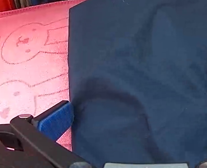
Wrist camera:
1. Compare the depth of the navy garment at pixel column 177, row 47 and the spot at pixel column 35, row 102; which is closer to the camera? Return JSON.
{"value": "navy garment at pixel column 177, row 47"}
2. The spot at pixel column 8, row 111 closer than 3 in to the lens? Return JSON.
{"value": false}
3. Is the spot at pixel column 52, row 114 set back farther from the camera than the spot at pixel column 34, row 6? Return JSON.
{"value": false}
